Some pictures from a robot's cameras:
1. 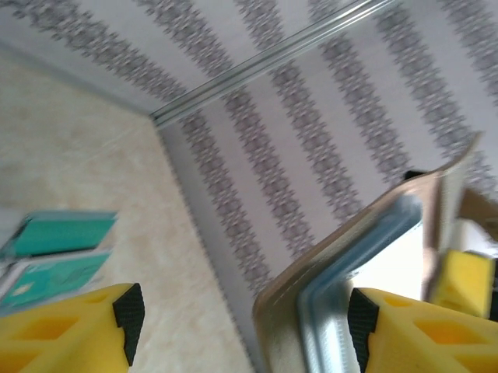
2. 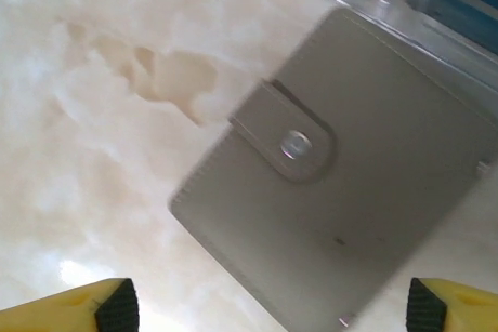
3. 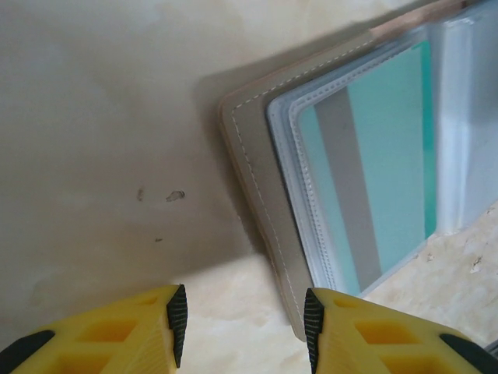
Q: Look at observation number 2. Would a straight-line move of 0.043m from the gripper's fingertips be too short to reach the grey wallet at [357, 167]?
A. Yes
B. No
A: A
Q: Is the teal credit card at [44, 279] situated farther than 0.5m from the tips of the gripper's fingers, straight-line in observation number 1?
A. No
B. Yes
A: A
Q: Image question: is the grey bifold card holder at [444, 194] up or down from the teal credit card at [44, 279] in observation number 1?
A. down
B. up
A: B
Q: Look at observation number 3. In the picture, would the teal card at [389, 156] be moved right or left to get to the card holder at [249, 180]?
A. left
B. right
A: A
